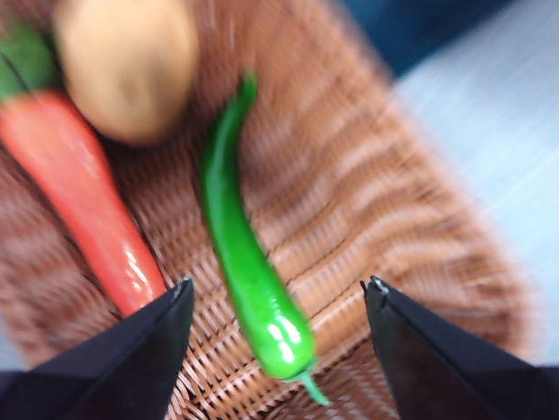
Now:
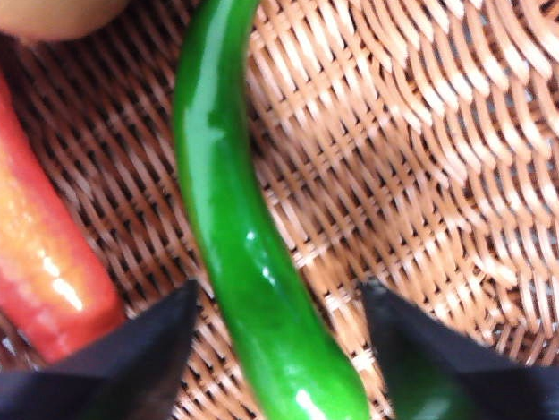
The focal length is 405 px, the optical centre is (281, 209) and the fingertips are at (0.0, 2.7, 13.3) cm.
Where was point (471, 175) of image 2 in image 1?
[367, 206]
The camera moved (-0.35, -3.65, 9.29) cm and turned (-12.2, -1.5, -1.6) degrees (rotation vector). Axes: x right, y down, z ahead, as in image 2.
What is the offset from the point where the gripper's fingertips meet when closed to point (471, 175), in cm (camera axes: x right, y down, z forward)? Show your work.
Same point in image 1: (367, 206)
Lens distortion: small
Without the rotation = (367, 206) rotated by (12.2, 1.5, 1.6) degrees = (382, 121)
Parallax in x = 382 − 471 = -89 px
Pixels from centre = 382 − 281 = 101 px
Depth = (focal length × move right − pixels from centre × move ahead) ÷ parallax = (405 × (-0.35) − 101 × 9.29) ÷ (-89) = (-141.75 − 938.29) ÷ (-89) = -1080.04 ÷ (-89) = 12.1 cm
Right of the camera = (x − centre x) × depth ÷ focal length = (471 − 281) × 12.1 ÷ 405 = 5.7 cm
Down from the camera = (y − centre y) × depth ÷ focal length = (175 − 209) × 12.1 ÷ 405 = -1.0 cm
From the fingertips = (right, down, depth) − fingertips = (5.7, -1.0, 12.1) − (0.0, 2.7, 13.3) = (5.7, -3.7, -1.2) cm
Would closing now pinch that exact spot? no
